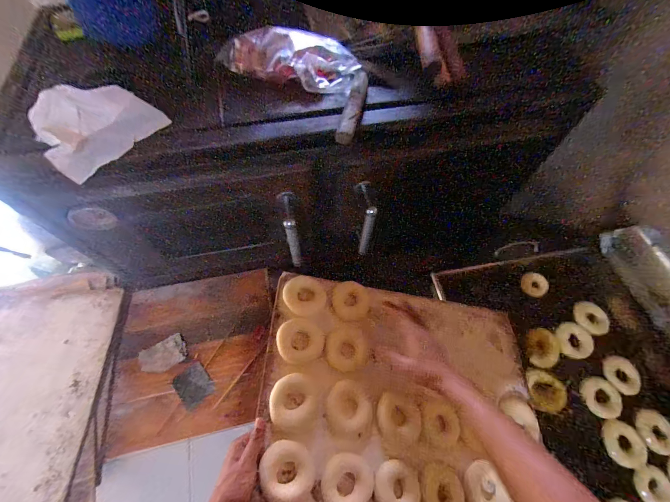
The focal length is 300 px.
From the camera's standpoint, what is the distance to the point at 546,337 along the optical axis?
2.615 ft

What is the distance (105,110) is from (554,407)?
3.783 feet

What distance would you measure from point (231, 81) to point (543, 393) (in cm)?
101.6

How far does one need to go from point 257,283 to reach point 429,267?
54.1 centimetres

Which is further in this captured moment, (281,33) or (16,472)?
(16,472)

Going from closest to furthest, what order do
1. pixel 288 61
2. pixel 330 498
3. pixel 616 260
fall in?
pixel 330 498
pixel 288 61
pixel 616 260

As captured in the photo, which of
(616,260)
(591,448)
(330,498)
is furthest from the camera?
(616,260)

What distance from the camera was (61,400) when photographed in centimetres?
76.0

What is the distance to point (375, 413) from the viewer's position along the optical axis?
542 mm

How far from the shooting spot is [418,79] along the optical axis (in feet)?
2.15

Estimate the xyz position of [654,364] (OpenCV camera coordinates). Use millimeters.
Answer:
(826, 294, 775)

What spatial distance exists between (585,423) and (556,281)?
348mm

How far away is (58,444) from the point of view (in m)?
0.73

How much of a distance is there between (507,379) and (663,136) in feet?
2.28

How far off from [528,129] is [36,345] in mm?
1423

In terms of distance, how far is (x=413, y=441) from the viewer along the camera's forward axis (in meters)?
0.54

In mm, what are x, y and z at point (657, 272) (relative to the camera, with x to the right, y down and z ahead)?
(827, 54, 769)

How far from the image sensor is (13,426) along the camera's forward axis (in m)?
0.74

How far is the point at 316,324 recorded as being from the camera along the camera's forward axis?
596 mm

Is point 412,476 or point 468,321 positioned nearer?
point 412,476

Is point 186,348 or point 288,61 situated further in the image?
point 186,348

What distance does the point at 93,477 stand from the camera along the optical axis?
71.5cm

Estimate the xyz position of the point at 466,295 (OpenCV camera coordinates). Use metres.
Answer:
(0.335, 0.114, 0.762)
